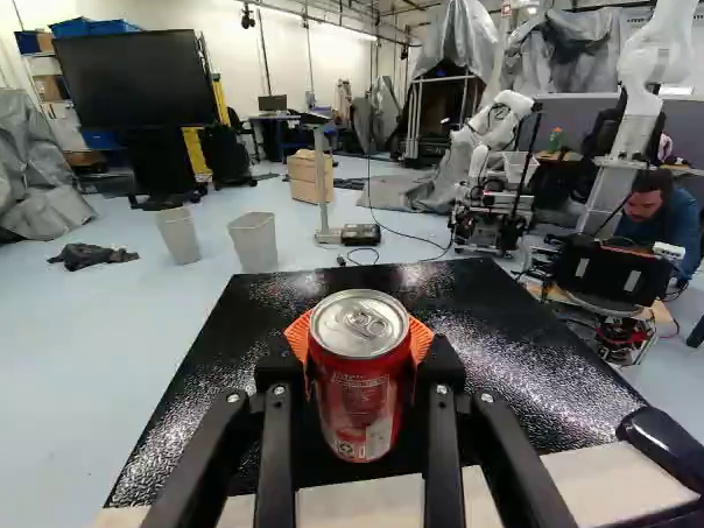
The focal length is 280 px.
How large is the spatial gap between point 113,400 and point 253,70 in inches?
283.52

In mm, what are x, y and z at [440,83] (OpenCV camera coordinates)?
(1449, -2974, 4604)

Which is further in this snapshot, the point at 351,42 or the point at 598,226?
the point at 351,42

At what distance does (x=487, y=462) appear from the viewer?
108 mm

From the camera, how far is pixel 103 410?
111.6cm

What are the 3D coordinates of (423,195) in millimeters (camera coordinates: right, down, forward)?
(904, -867, 3509)

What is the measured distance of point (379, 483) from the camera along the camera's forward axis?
0.664 ft

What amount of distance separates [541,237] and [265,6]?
6.873 meters

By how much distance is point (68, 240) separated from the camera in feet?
9.305

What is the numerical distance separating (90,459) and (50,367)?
690mm

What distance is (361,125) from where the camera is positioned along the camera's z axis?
7.633 metres

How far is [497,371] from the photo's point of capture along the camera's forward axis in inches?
11.27

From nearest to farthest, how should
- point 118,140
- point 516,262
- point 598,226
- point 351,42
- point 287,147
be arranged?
point 598,226 < point 516,262 < point 118,140 < point 287,147 < point 351,42

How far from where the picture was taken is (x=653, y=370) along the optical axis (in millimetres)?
1167

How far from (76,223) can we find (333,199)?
2968mm

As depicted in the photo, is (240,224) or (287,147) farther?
(287,147)

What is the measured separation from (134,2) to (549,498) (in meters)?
7.153

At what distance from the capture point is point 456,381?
132mm

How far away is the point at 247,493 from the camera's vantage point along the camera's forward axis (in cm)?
20.9

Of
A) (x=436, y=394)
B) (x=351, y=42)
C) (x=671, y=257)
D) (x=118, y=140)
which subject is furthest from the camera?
(x=351, y=42)

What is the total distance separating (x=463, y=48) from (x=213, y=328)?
5.534 meters

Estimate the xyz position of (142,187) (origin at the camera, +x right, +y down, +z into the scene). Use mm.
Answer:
(-2769, -1016, 3784)

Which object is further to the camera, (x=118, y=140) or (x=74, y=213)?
(x=118, y=140)
